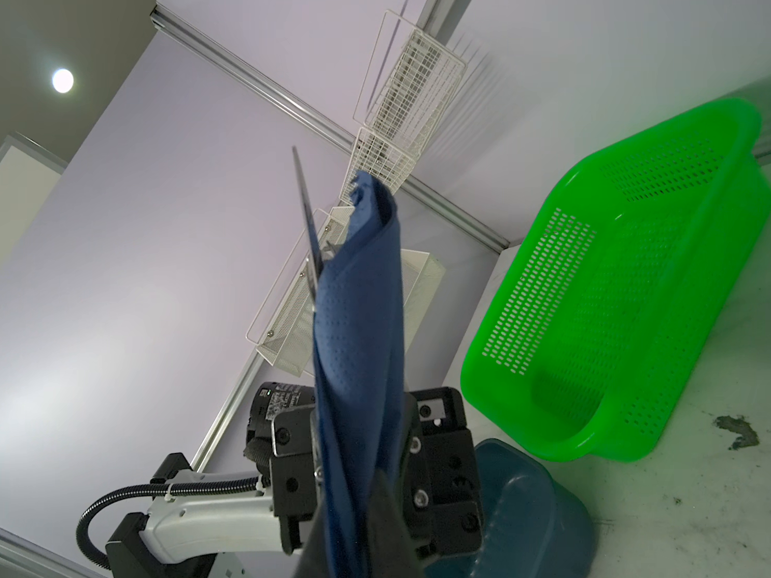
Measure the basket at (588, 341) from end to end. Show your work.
Physical span ~ 36.8 cm
Opposite edges: (533, 454), (705, 104)
Span in the image = sqrt((705 - 533)**2 + (454 - 104)**2) = 390 px
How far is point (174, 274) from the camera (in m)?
0.762
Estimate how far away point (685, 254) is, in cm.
29.3
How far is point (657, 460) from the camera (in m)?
0.328
